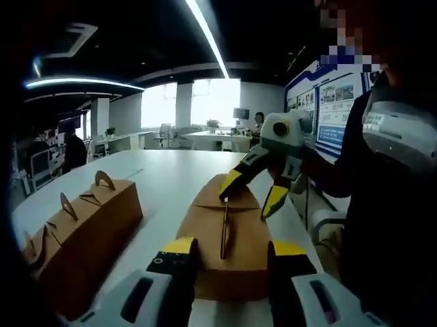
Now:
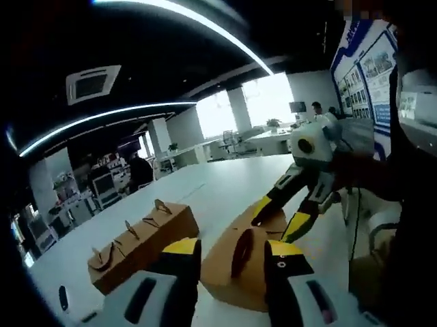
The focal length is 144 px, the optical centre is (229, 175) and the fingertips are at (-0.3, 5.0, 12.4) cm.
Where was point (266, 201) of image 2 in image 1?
[235, 175]
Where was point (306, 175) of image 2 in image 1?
[271, 158]
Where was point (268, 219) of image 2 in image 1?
[235, 195]
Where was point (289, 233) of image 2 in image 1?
[272, 204]
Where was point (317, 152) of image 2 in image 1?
[290, 137]
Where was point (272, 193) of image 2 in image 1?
[239, 168]
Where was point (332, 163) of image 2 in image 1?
[301, 149]
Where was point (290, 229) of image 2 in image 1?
[270, 201]
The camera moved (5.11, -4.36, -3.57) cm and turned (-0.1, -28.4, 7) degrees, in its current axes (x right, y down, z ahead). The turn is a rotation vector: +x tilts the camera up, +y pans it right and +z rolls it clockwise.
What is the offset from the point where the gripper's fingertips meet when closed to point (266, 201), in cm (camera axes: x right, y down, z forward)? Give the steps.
In image 1: (235, 175)
Lens distortion: small
Without the rotation = (235, 175) rotated by (0.1, 28.4, -7) degrees = (315, 169)
Parallax in x = 315 - 266 = 49 px
Pixels from centre = 315 - 229 = 86 px
Depth = (focal length × move right - pixels from centre × move ahead) / parallax = (144 × 5.11 - 86 × (-3.57)) / 49 = (735.84 - (-307.02)) / 49 = 1042.86 / 49 = 21.3 cm
Right of the camera ≈ 5.7 cm
Down from the camera ≈ 4.0 cm
Offset = (right, down, depth) - fingertips = (5.7, 4.0, 21.3) - (-0.3, 5.0, 12.4) = (6.0, -1.0, 8.9) cm
Would closing now pinch that exact spot? no
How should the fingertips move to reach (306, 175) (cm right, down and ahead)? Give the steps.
In image 1: (271, 158)
Lens distortion: too large to triangulate
Estimated depth ≈ 21.4 cm
Right of the camera ≈ 12.8 cm
Down from the camera ≈ 0.0 cm
Offset = (right, down, depth) - fingertips = (12.8, 0.0, 21.4) - (-0.3, 5.0, 12.4) = (13.1, -5.0, 9.0) cm
Would closing now pinch that exact spot? no
